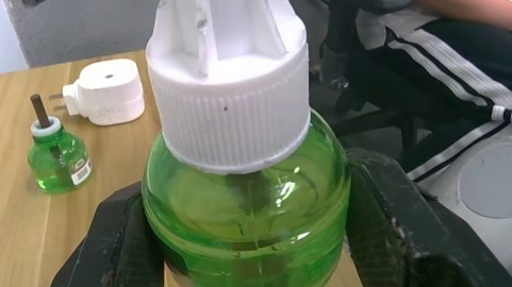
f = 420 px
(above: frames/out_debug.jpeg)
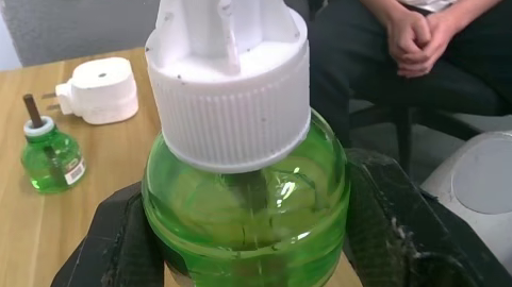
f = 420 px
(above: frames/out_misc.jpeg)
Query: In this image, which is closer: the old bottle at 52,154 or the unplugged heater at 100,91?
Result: the old bottle
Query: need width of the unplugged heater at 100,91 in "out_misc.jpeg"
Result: 8 centimetres
